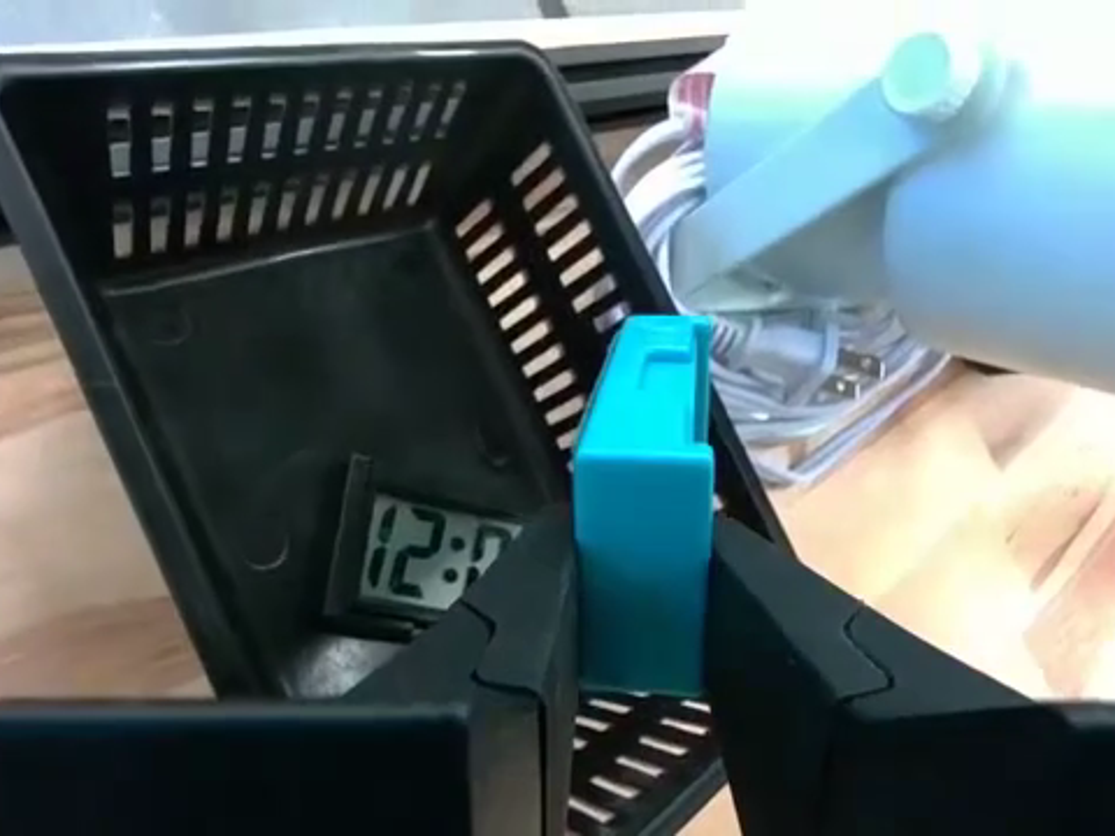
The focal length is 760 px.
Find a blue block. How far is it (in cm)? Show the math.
Location: (644, 456)
Opposite edges: (574, 506), (711, 506)
Size in the image = 711 − 574 = 137 px
Physical size ≈ 1.6 cm
Depth = focal length × physical size / size in the image = 760 × 1.6 / 137 = 8.9 cm
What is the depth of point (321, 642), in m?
0.156
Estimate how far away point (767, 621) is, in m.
0.075
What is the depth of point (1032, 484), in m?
0.323
